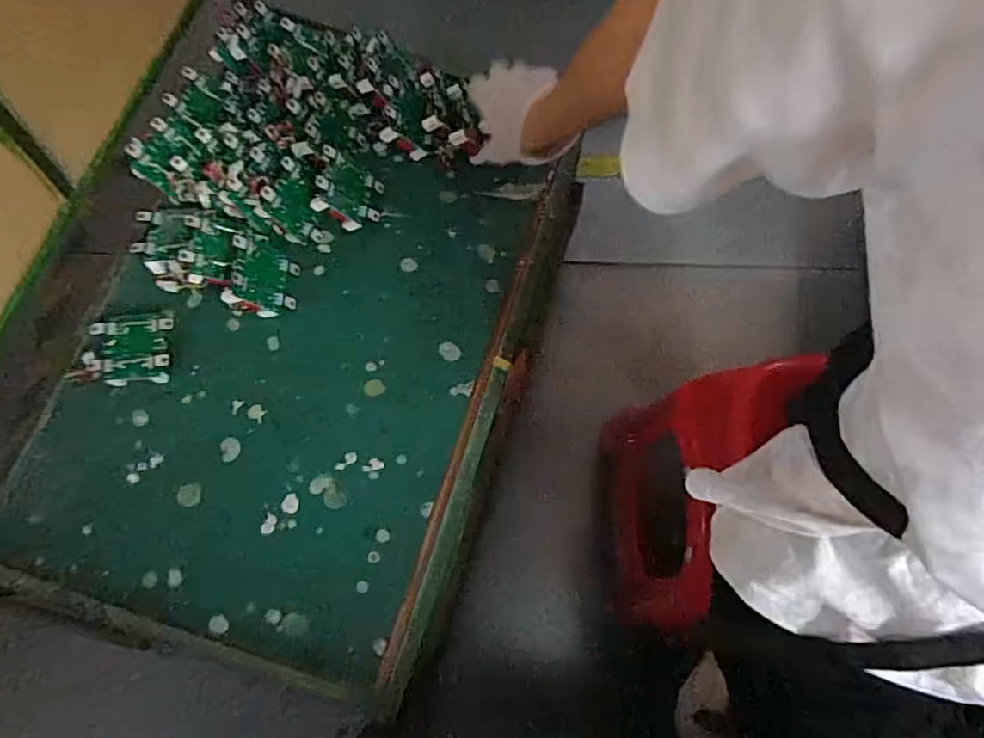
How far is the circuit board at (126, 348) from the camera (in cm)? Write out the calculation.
Opposite edges: (64, 376), (171, 367)
Physical size ≈ 13.2 cm
Apparent size = √((171 - 64)² + (376 - 367)²) = 107 px
Focal length ≈ 590 px
Distance = focal length × physical size / apparent size = 590 × 13.2 / 107 = 72.8 cm
